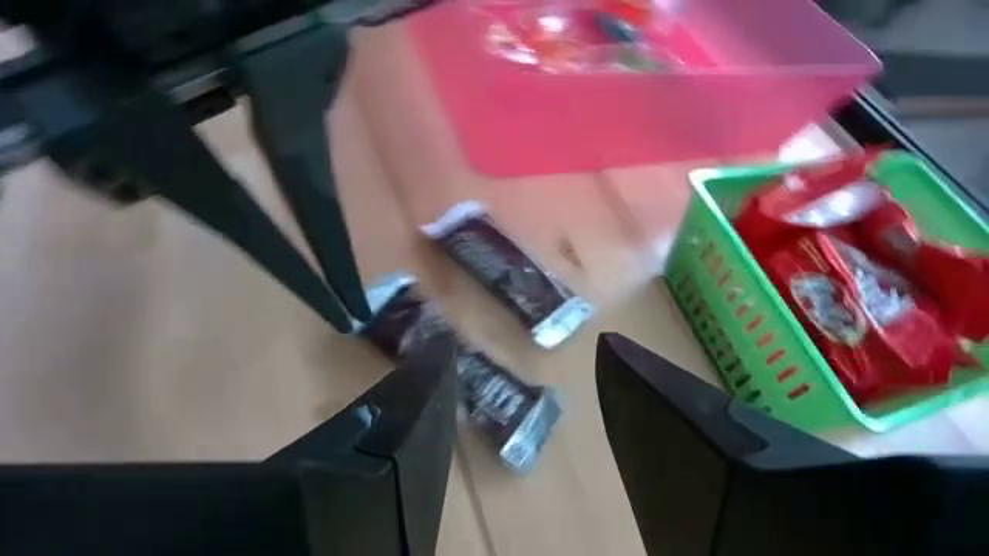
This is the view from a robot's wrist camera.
Query: Looking at the image, how far left or right of the fingertips is the green bin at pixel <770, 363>?
Result: right: 9.4 cm
Query: How far ahead of the fingertips, along the approach axis, is the green bin?
Result: 6.8 cm
Query: I need the approach-axis distance from the fingertips to the dark brown chocolate bar at pixel <527, 288>.
Result: 10.2 cm
Query: My camera shows the green bin; should I move up or down in this frame to point straight at it?
Result: down
